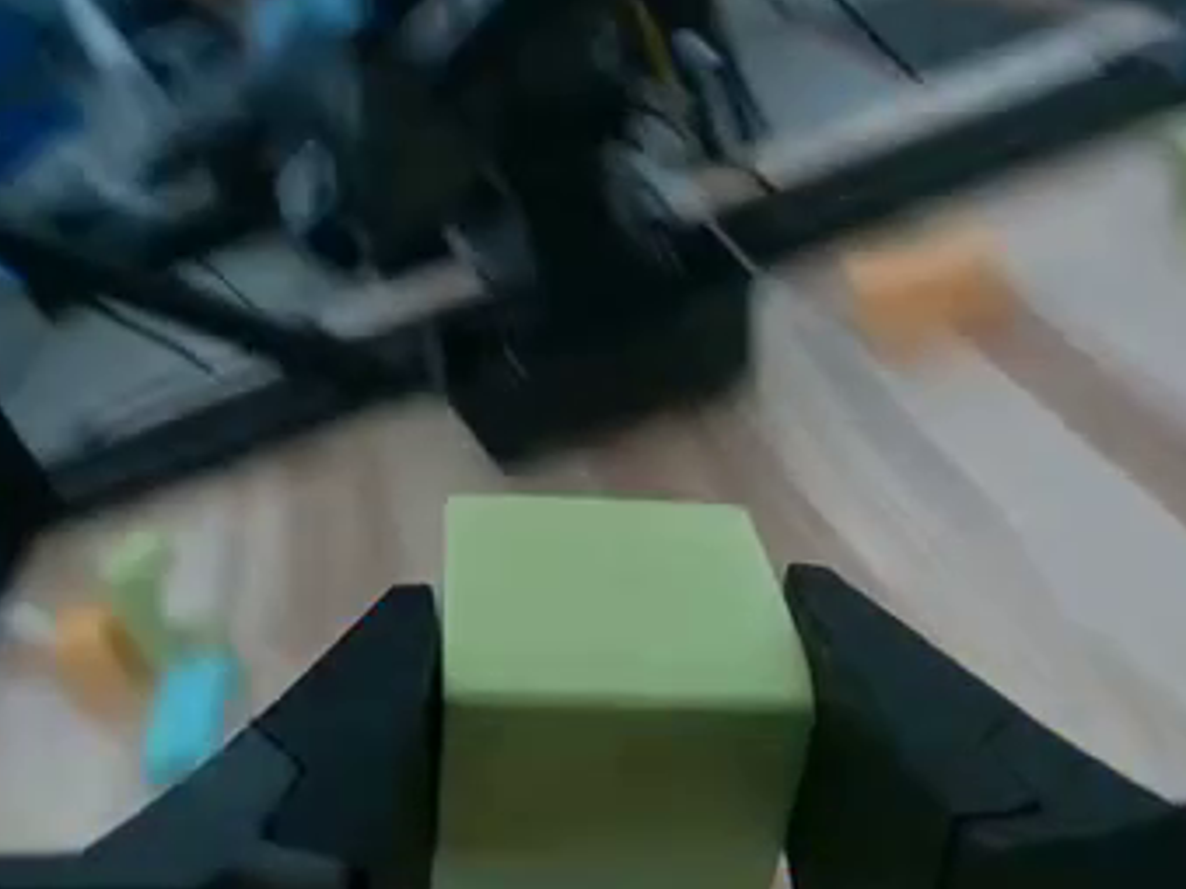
If a robot used the orange block at [925, 281]'s position as its estimate of where the light-blue block at [194, 694] is, which way would that estimate be off in the image, right or left? Format: JSON -> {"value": "right"}
Drawing a vertical line through the light-blue block at [194, 694], how many of the orange block at [925, 281] and the light-blue block at [194, 694] lie strictly to its left in the picture: none or one? Format: JSON -> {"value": "none"}
